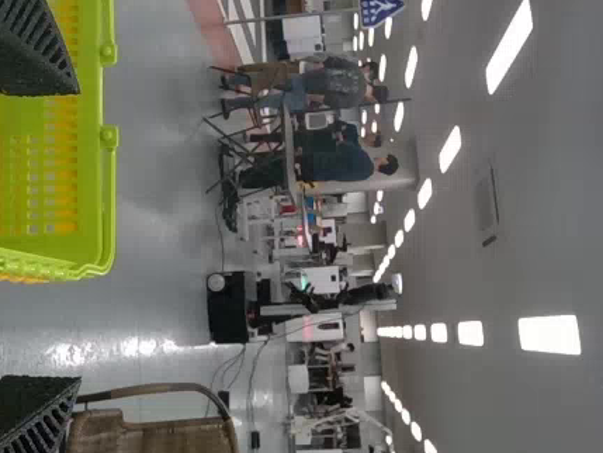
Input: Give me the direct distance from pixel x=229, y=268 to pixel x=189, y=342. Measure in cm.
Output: 165 cm
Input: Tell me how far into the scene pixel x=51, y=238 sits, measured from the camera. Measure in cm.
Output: 49 cm
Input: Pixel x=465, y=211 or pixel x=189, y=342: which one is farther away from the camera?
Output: Pixel x=465, y=211
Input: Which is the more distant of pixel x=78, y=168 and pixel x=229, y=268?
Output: Pixel x=229, y=268
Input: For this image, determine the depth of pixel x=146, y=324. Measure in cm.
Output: 310 cm
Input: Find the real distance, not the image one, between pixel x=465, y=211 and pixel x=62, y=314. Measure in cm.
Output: 530 cm
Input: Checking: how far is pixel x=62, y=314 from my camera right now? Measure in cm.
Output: 216 cm
